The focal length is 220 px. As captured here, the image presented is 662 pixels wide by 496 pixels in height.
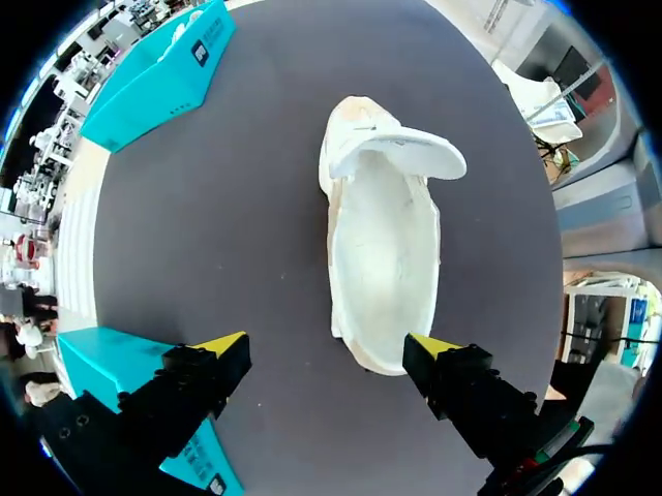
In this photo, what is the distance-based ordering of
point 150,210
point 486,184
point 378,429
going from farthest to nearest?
point 150,210
point 486,184
point 378,429

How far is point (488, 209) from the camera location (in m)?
0.242

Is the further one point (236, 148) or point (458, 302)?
point (236, 148)

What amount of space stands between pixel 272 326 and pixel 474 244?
0.274 m

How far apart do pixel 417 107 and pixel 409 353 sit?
1.090 feet

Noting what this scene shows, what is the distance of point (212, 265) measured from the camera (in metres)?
0.254

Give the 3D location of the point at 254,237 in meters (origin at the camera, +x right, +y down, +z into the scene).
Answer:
(-0.089, -0.020, 0.254)

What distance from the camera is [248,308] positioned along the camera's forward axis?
0.811ft

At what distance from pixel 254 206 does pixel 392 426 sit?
1.150ft

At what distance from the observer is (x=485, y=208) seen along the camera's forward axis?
242 mm

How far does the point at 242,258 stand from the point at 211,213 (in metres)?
0.080

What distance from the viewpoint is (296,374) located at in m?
0.238

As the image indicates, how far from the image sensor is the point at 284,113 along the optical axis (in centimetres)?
26.8

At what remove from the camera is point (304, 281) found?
0.247 metres

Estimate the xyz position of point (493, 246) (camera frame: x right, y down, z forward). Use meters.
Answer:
(0.227, -0.010, 0.238)

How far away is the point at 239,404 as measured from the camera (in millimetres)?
236

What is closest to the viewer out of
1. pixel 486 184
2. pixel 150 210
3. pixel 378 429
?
pixel 378 429

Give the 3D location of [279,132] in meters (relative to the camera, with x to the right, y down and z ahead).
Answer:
(-0.068, -0.168, 0.265)

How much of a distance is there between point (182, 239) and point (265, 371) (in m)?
0.212

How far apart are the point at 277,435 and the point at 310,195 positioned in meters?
0.339

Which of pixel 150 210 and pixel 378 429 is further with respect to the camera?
pixel 150 210

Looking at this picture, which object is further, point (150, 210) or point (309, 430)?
point (150, 210)

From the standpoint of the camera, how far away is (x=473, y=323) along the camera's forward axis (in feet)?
0.758
